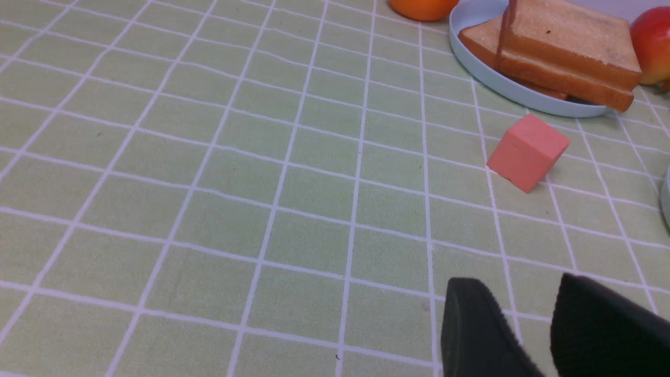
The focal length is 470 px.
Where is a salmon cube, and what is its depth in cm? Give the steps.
Position in the image: (525, 152)
Opposite edges: (508, 179), (547, 124)
Size in pixels = sqrt((547 - 508)**2 + (179 - 124)**2) = 67 px
Physical size ~ 4.5 cm
Distance from the camera = focal length * physical size / size in pixels = 470 * 4.5 / 67 = 31.6 cm
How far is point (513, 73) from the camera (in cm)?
39.7
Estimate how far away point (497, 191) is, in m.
0.316
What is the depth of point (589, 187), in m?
0.341
